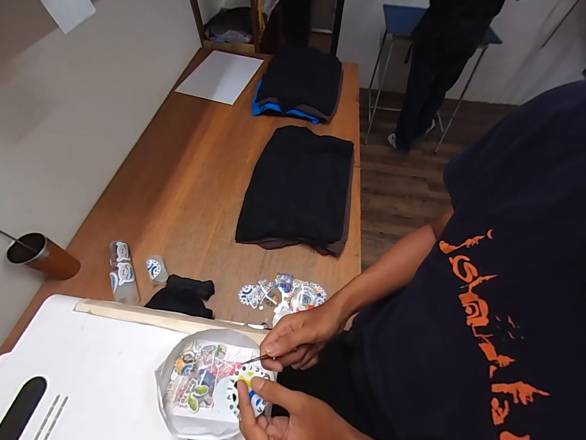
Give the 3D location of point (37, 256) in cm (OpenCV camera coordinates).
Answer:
(-63.1, 9.0, 64.0)

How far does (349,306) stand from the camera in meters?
0.41

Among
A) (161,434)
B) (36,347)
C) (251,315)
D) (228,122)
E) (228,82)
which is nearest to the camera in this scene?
(161,434)

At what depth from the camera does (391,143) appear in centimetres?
232.8

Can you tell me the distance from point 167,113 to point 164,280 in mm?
753

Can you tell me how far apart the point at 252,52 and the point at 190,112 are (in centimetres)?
64.6

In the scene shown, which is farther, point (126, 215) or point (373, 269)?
point (126, 215)

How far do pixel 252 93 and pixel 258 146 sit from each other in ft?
1.05

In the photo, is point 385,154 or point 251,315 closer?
point 251,315

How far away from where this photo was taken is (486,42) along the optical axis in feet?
5.58

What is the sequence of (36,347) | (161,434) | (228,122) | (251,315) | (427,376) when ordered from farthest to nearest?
(228,122) → (251,315) → (36,347) → (161,434) → (427,376)

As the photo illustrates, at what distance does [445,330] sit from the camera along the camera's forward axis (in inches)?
12.28

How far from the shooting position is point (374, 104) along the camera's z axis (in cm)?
251.2

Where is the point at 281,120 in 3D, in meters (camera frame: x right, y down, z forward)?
(-0.049, -0.442, 1.155)

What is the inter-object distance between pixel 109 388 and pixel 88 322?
0.14 metres

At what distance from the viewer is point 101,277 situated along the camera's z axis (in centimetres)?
76.5

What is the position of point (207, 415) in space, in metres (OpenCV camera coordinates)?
(-0.148, 0.337, 0.446)

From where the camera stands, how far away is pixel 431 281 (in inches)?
13.36

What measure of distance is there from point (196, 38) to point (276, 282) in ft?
4.84

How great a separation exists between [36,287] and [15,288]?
0.04m

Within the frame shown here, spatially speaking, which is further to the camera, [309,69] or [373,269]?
[309,69]

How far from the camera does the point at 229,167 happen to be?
3.259 ft

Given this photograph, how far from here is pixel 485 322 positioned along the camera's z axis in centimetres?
26.5
